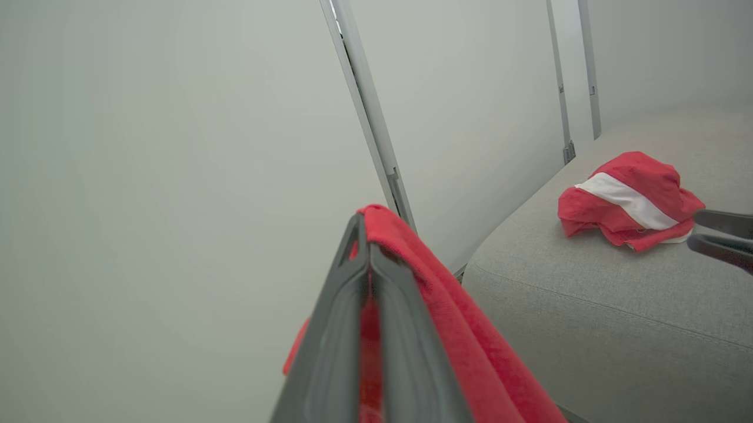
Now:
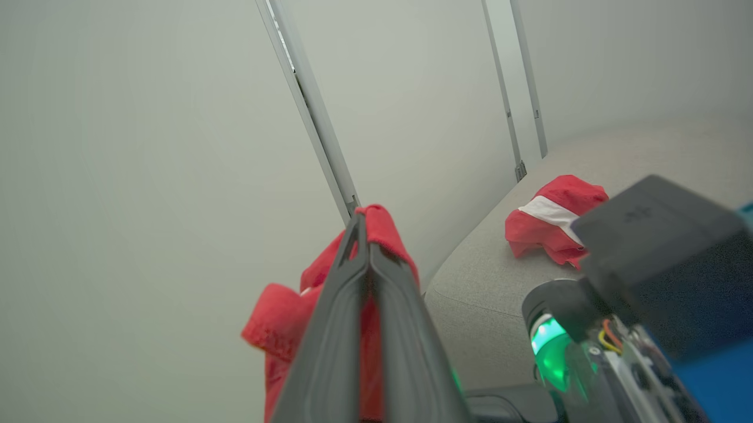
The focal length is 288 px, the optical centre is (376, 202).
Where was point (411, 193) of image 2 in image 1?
[452, 169]
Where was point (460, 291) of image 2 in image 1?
[504, 267]
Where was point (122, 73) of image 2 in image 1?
[182, 35]
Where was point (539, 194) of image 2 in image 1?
[600, 171]
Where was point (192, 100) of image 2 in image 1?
[246, 64]
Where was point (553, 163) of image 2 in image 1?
[609, 143]
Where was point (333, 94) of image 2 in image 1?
[380, 62]
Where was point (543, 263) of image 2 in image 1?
[597, 243]
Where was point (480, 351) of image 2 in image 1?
[521, 327]
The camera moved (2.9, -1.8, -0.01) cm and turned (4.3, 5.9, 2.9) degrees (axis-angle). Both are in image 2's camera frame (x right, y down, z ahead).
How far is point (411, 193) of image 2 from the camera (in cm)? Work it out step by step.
Match in image 1: (452, 169)
Lens distortion: small
Without the rotation = (452, 169) rotated by (-4.3, -5.9, -2.9) degrees = (419, 188)
Disparity in x = 419 - 411 = 8 px, too small to triangulate
Depth ≈ 95.3 cm
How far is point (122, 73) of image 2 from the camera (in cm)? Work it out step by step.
Match in image 1: (182, 35)
Lens distortion: too large to triangulate
Depth ≈ 44.9 cm
